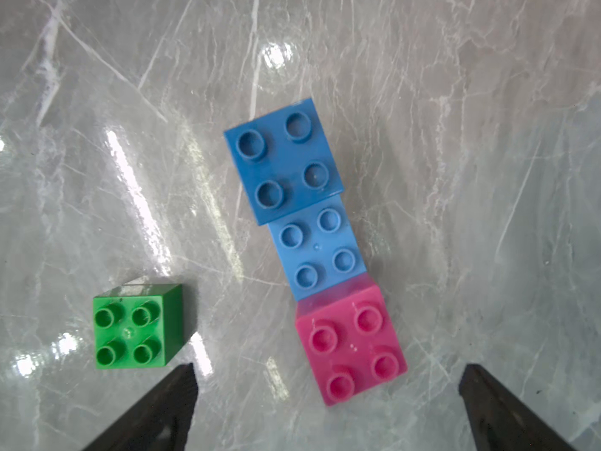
Moving the gripper 2.5cm ahead, are its fingertips left short of the green brick @ <137, 312>? Yes
The blue brick @ <279, 147> moves left: farther from gripper? Yes
Do the jaws appear to the left of the green brick @ <137, 312>? No
Image question: is the green brick @ <137, 312> up or down from the blue brick @ <279, 147>? Down
